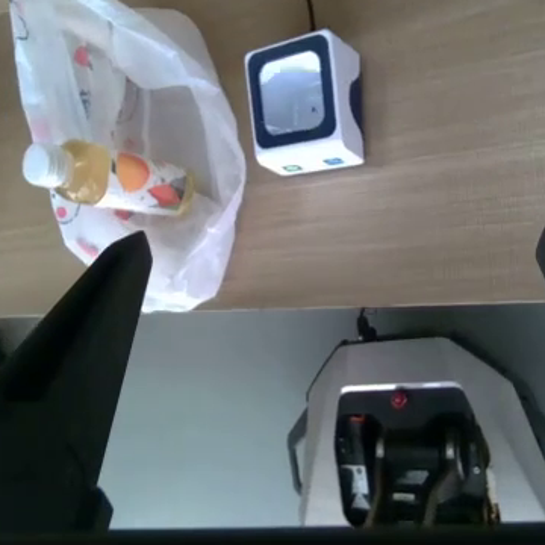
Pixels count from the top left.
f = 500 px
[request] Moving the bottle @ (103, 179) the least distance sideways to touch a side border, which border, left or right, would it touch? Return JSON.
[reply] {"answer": "left"}
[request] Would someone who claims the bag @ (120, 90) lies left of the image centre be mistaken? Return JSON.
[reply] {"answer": "no"}
